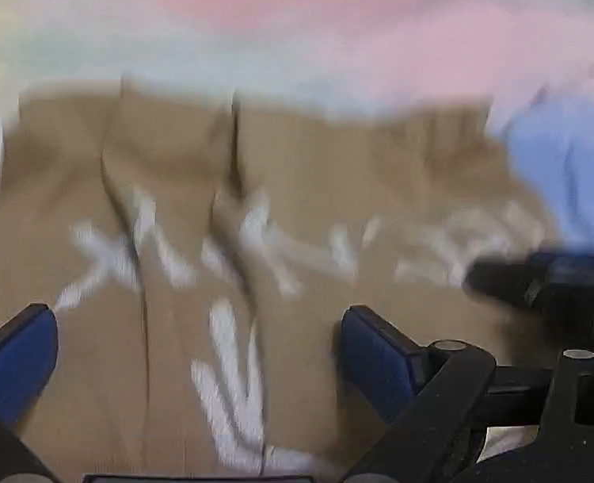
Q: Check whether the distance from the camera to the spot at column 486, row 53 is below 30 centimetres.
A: No.
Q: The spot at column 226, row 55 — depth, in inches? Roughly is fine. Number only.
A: 15
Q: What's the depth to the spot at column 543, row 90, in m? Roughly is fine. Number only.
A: 0.43
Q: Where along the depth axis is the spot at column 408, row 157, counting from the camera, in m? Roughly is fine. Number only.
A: 0.27
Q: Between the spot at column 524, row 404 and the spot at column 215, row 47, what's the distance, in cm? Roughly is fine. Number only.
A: 35
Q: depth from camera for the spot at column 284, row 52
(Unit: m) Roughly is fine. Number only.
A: 0.40
